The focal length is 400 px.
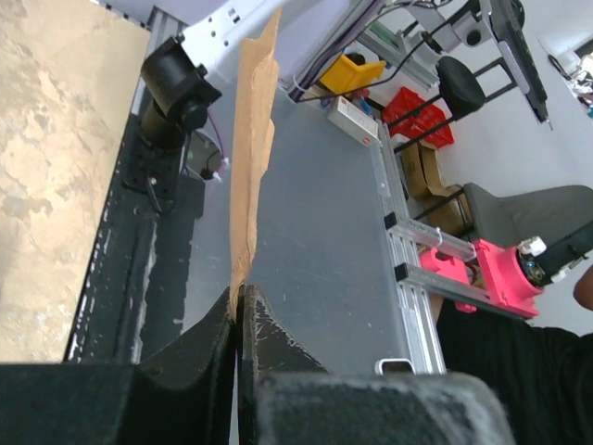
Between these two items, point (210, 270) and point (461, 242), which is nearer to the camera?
point (210, 270)

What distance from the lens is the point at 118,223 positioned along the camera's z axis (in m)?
0.458

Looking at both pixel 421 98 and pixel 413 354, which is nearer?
pixel 413 354

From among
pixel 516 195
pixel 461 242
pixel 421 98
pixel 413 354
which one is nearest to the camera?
pixel 413 354

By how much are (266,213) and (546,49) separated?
282.8 centimetres

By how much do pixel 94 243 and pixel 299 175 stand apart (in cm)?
37.8

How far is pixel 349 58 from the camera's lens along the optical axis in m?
0.911

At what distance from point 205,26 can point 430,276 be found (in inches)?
22.54

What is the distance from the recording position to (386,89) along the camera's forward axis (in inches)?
109.99

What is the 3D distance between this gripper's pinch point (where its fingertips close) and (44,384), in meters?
0.116

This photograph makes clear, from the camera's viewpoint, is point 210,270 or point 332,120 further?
point 332,120

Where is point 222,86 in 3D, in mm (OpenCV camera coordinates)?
(-87, -159, 461)

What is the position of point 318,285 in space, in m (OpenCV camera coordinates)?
(0.032, 0.095, 0.610)

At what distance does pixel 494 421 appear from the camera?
0.034 meters

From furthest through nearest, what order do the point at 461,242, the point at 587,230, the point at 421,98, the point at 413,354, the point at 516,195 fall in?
the point at 421,98 → the point at 516,195 → the point at 461,242 → the point at 587,230 → the point at 413,354

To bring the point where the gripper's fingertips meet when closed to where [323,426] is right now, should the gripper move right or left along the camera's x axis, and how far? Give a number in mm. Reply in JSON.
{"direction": "right", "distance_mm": 21}

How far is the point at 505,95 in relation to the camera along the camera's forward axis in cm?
269.2

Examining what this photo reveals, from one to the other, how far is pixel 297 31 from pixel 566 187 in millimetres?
2089

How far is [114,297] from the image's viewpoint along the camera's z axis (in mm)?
414

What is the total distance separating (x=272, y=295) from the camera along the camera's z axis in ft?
1.794

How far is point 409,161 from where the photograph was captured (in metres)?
2.738

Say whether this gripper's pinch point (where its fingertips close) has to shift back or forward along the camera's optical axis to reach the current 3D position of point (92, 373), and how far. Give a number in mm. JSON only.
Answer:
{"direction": "back", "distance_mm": 114}

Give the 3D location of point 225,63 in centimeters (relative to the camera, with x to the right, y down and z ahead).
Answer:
(-8.0, -17.6, 43.8)

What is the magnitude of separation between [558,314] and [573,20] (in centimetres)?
176.7

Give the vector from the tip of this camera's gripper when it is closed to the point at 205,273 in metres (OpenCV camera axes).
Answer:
(-0.097, 0.037, 0.349)

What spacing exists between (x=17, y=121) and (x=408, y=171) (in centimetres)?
253.0

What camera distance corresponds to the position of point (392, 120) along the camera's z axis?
9.047 ft
